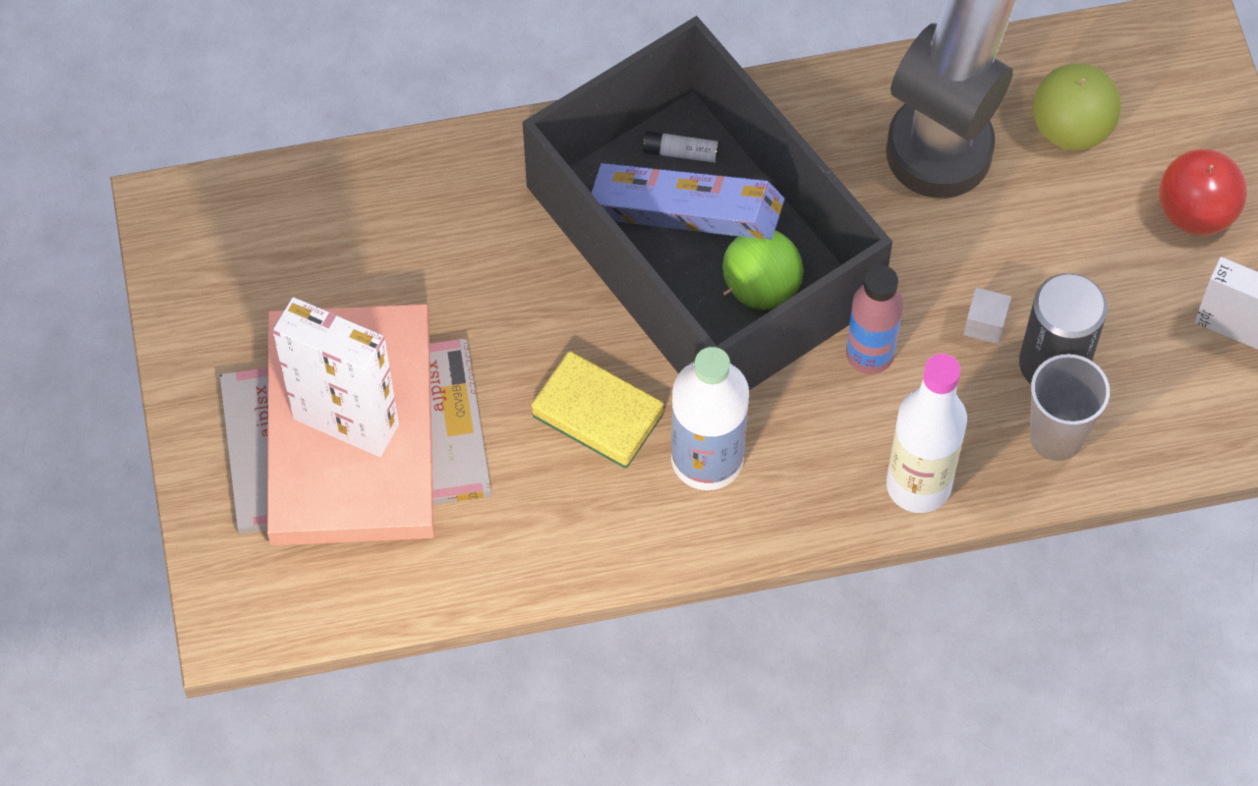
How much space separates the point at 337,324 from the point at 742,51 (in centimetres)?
137.0

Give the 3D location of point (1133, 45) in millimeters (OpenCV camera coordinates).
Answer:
(497, -342, 2919)

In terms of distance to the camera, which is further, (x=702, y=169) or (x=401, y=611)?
(x=702, y=169)

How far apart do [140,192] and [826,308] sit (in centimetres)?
67.4

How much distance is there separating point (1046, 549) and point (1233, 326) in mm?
774

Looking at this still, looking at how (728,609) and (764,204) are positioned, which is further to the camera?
(728,609)

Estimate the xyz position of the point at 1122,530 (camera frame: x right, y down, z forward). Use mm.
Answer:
(582, 162, 3496)

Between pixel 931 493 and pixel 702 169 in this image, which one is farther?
pixel 702 169

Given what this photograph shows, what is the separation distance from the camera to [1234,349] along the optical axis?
2770mm

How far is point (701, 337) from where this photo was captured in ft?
8.667

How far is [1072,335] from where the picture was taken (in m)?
2.642

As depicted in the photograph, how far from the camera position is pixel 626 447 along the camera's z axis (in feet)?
8.854

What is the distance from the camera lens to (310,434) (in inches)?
105.73

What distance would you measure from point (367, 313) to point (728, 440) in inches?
14.53

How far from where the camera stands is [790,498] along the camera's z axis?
2704mm

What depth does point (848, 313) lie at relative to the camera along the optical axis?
2.758m

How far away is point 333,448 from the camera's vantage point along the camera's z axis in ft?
8.791

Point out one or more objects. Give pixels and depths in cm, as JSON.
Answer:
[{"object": "bottle", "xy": [928, 439], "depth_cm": 256.6}, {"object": "cup", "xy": [1065, 405], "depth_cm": 272.1}]
